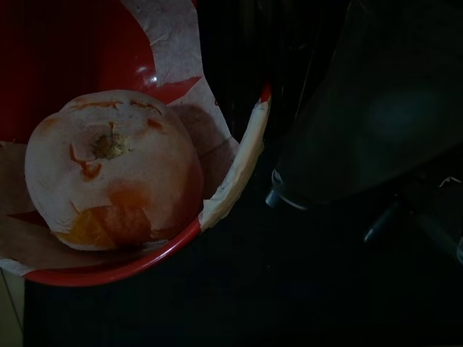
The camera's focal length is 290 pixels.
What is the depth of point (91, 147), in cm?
9.8
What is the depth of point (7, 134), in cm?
13.4
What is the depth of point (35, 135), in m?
0.106
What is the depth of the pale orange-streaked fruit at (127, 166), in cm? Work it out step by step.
True span ≈ 6.0 cm
Endpoints: (26, 185), (196, 154)
Span in pixels = √((196 - 26)² + (185 - 154)²) = 173 px
Depth = focal length × true span / span in pixels = 290 × 6.0 / 173 = 10.1 cm
